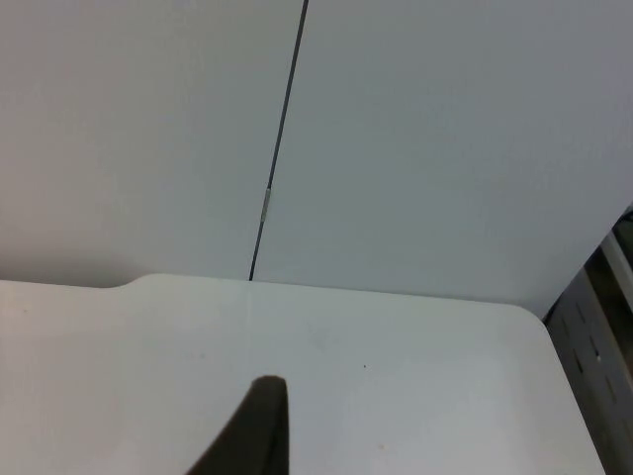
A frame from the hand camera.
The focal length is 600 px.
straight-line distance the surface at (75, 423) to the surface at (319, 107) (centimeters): 36.4
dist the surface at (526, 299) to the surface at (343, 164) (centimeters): 34.8
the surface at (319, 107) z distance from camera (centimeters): 54.4
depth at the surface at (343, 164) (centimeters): 59.7
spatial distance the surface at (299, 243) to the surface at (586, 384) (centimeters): 78.1
